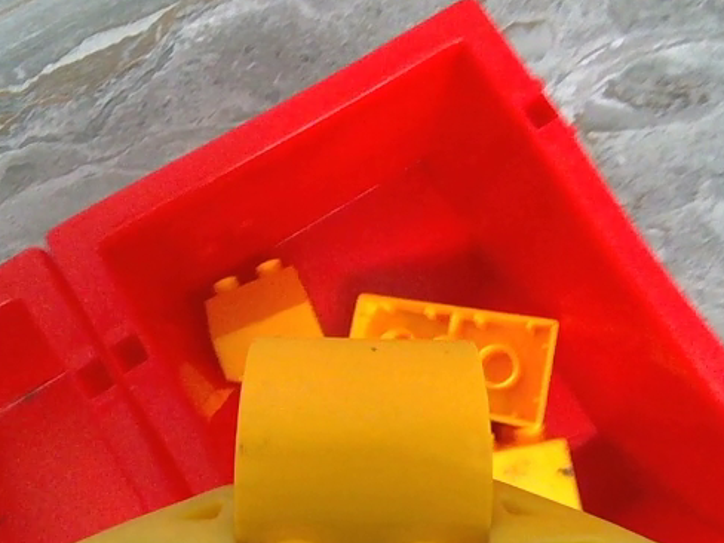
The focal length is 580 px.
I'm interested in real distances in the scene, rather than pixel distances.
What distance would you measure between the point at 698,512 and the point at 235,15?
0.232 metres

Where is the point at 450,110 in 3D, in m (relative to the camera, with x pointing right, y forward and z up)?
(0.025, 0.168, 0.046)

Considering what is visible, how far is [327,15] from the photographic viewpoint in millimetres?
230

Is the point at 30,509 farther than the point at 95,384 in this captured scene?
Yes

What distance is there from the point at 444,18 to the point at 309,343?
0.101 m

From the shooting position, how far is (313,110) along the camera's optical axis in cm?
13.9

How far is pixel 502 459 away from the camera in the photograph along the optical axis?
168 mm

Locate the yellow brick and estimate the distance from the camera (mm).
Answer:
[362,439], 69 mm

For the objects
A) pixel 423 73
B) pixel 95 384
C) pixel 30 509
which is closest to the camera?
pixel 95 384

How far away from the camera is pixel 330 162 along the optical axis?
165 mm

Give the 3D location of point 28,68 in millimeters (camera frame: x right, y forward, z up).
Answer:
(-128, 222, 78)

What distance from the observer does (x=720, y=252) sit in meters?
0.219

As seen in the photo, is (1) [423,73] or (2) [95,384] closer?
(2) [95,384]

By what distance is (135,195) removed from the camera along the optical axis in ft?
0.438

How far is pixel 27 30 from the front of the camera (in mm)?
225

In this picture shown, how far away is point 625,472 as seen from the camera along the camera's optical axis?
196 mm

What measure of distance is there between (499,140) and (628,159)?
95 mm
